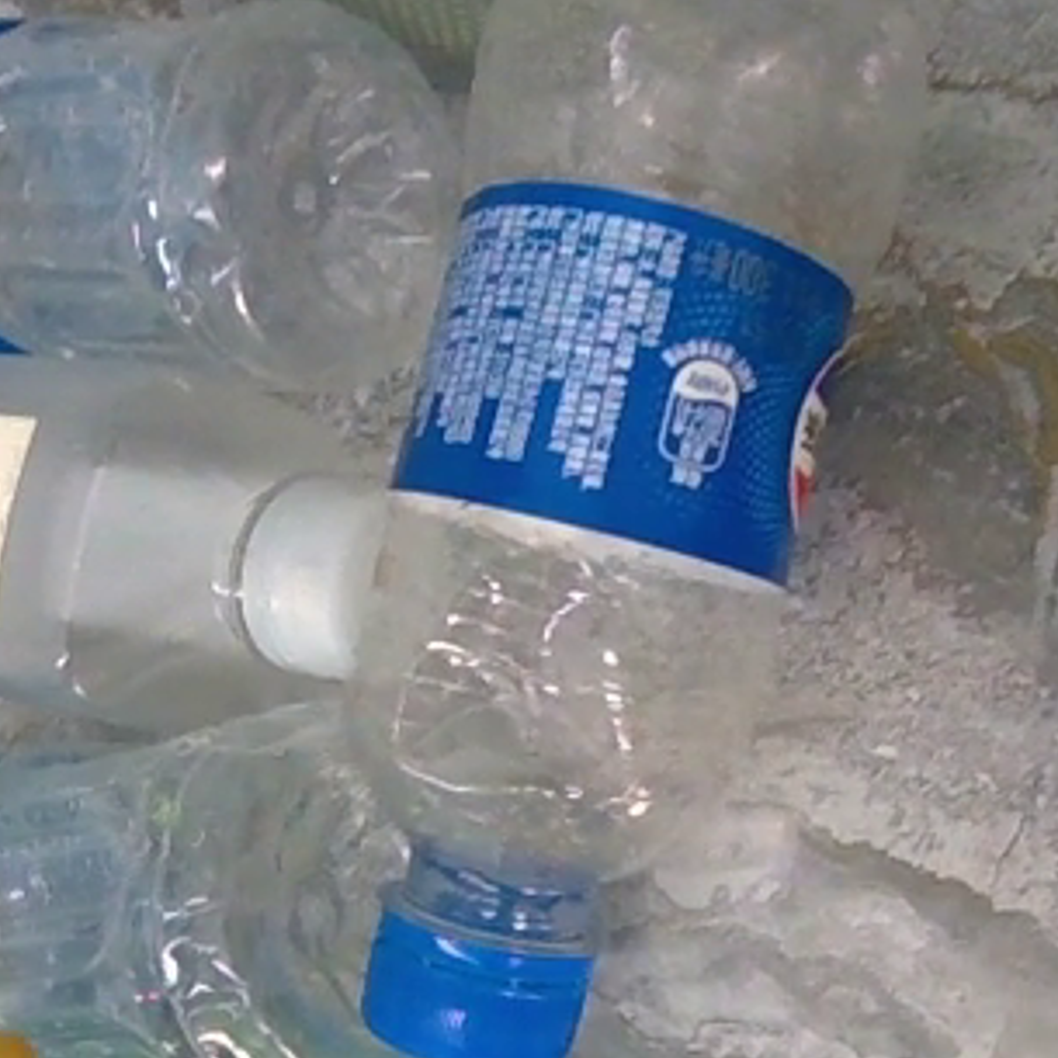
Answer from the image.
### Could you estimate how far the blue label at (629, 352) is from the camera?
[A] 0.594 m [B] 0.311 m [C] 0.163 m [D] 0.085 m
[C] 0.163 m

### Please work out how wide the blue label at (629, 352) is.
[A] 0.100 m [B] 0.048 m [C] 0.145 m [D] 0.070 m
[B] 0.048 m

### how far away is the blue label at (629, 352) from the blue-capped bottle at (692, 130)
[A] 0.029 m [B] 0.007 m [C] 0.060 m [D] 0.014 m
[A] 0.029 m

